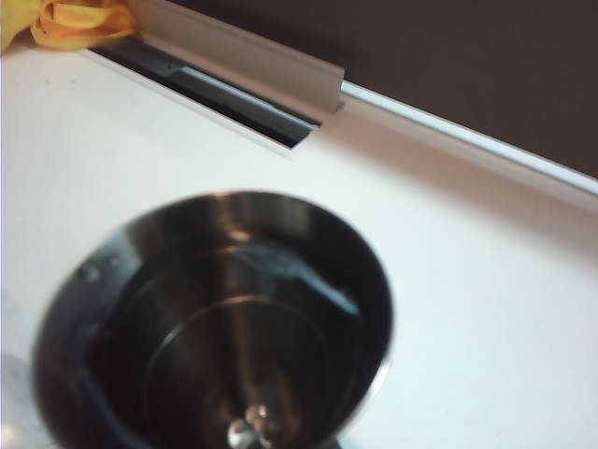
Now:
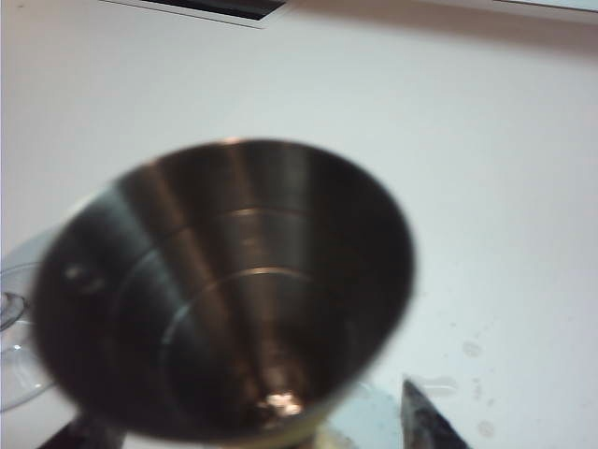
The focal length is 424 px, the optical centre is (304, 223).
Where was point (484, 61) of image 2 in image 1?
[483, 243]
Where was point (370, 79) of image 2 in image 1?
[381, 249]
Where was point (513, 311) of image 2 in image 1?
out of view
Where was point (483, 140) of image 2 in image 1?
[467, 347]
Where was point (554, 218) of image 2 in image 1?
out of view
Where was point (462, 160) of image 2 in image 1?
[447, 369]
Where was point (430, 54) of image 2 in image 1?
[437, 225]
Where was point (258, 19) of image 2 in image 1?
[291, 146]
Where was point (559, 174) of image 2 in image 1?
[523, 401]
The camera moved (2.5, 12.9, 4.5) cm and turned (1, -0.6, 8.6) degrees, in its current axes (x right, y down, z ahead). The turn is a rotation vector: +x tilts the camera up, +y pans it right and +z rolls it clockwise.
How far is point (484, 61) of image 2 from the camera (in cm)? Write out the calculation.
Match in image 1: (483, 243)
Lens distortion: small
With the camera's turn undone = (483, 243) rotated by (-1, 0.6, -8.6) degrees = (490, 223)
Shift in y = 223 - 61 = 162 px
Pixels from centre = 223 - 223 = 0 px
Depth = (focal length · move down - pixels from centre · move ahead) / shift = (424 · 12.9 - 0 · 4.5) / 162 = (5469.6 - 0) / 162 = 5469.6 / 162 = 33.8 cm
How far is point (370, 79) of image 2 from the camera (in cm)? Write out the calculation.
Match in image 1: (381, 249)
Lens distortion: small
With the camera's turn undone = (381, 249) rotated by (-1, 0.6, -8.6) degrees = (389, 244)
Shift in y = 244 - 79 = 165 px
Pixels from centre = 244 - 223 = 21 px
Depth = (focal length · move down - pixels from centre · move ahead) / shift = (424 · 12.9 - 21 · 4.5) / 165 = (5469.6 - 94.5) / 165 = 5375.1 / 165 = 32.6 cm
